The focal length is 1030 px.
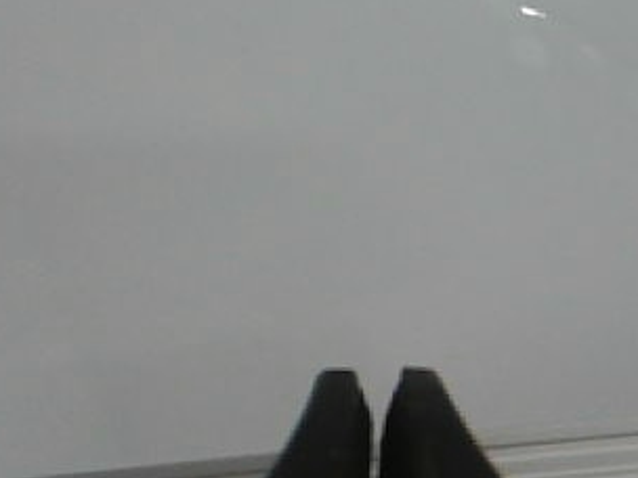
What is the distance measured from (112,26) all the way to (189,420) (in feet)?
0.23

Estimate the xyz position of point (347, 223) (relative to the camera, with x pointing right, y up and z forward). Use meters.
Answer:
(0.005, 0.003, 0.174)

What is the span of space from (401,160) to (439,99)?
0.01m

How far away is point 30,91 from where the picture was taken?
0.18m

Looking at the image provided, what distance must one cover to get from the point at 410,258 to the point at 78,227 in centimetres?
5.6

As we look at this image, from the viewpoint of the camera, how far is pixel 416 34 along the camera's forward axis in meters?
0.18

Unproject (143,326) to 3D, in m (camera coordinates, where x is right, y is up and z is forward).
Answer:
(-0.029, -0.014, 0.175)

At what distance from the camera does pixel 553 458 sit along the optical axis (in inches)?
6.52

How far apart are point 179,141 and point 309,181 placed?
24 mm

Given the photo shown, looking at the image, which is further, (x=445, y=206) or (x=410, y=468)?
(x=445, y=206)

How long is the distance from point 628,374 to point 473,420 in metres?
0.03

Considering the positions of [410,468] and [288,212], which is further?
[288,212]

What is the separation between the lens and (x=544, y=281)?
0.17 m

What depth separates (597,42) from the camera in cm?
17.4

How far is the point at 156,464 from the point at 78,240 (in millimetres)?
39

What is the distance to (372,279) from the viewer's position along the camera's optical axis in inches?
6.78

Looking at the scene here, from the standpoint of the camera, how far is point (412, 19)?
0.18m

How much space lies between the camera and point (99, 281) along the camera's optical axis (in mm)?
177

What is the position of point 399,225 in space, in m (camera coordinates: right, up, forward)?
(0.014, 0.002, 0.173)

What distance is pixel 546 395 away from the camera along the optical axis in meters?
0.17

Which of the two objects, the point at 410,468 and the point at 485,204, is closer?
the point at 410,468
